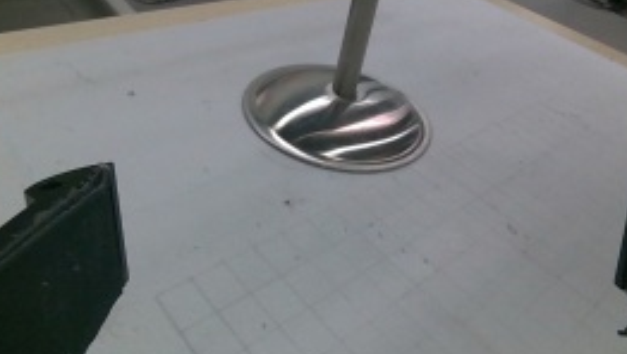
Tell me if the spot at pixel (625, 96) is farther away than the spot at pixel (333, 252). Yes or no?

Yes.

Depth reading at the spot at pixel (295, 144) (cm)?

37

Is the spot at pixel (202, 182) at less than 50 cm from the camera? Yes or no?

Yes.

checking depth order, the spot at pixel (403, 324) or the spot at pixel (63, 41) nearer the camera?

spot at pixel (403, 324)

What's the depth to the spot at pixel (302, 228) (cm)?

31

